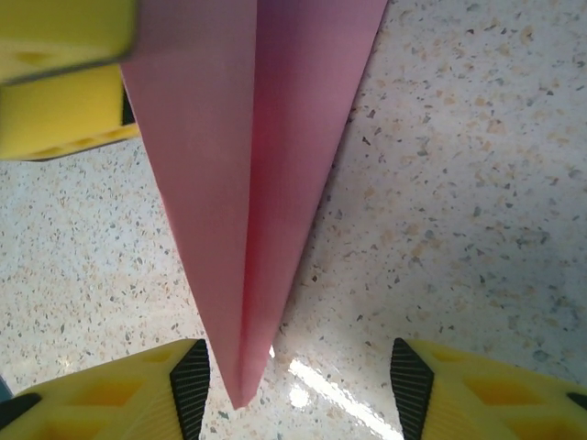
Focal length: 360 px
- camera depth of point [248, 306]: 0.13m
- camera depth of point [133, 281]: 0.19m
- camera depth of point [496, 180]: 0.11m
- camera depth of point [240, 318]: 0.12m
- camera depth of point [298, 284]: 0.14m
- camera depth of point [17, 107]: 0.10m
